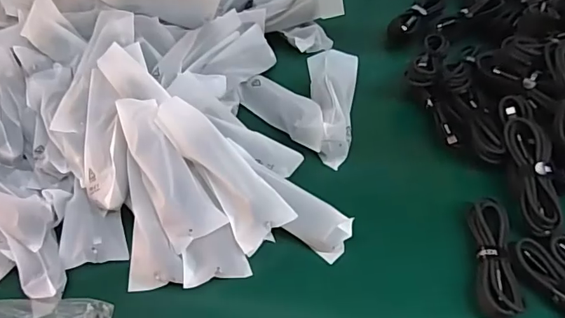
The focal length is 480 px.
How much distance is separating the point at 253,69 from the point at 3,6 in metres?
0.313

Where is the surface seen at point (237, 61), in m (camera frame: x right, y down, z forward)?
(-0.054, -0.115, 0.557)

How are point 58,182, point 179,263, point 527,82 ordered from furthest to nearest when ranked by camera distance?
point 527,82, point 58,182, point 179,263

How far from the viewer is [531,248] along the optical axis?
0.449 metres

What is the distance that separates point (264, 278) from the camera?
443 mm

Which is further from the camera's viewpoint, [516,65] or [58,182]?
[516,65]

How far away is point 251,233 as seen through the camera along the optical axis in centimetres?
42.9

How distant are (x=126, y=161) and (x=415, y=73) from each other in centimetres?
32.5

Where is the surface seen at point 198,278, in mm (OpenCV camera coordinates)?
(-76, 108, 425)

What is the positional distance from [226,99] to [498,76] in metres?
0.292

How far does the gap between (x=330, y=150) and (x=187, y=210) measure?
17.2 centimetres

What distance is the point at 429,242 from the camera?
467 mm

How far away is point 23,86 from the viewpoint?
49.6 cm

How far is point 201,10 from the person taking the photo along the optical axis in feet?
1.841

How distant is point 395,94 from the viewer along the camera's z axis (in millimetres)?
632

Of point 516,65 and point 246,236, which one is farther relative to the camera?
point 516,65

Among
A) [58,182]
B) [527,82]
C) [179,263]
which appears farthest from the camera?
[527,82]

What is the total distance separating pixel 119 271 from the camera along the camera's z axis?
43.5 centimetres

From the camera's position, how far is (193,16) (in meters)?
0.559

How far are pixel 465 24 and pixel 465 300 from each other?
0.363 meters

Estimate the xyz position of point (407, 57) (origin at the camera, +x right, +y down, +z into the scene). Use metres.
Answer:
(0.158, -0.130, 0.636)

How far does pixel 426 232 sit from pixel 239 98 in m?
0.250
